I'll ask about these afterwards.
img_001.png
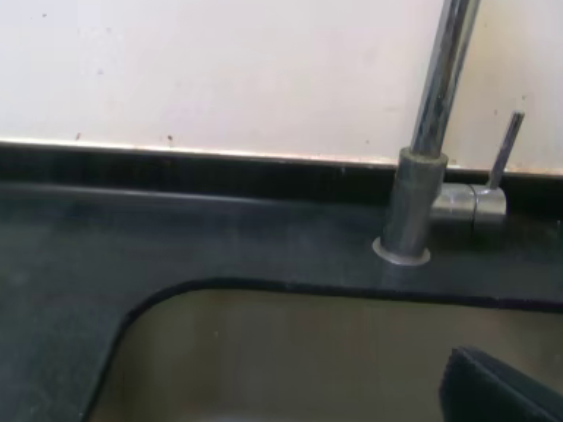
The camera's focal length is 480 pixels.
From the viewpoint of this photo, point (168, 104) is 0.467 m away.
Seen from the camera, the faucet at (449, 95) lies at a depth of 0.367 m.
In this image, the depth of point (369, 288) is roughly 0.386 m.
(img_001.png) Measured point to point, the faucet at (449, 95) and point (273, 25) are 0.170 m apart.
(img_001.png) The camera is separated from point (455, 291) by 0.395 m.
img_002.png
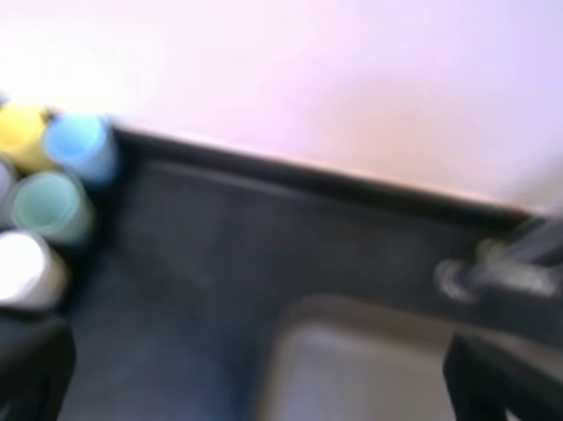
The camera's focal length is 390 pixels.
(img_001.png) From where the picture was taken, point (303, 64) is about 0.455 m away.
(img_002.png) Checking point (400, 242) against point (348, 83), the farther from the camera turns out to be point (400, 242).
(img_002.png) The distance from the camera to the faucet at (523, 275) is 0.442 m.
